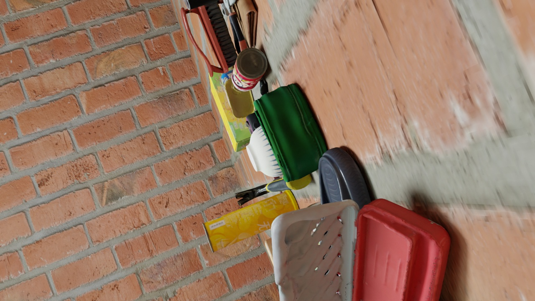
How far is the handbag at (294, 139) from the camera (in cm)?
55.9
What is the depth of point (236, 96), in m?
0.90
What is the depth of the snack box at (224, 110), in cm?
107.8
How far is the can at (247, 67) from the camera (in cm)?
70.2
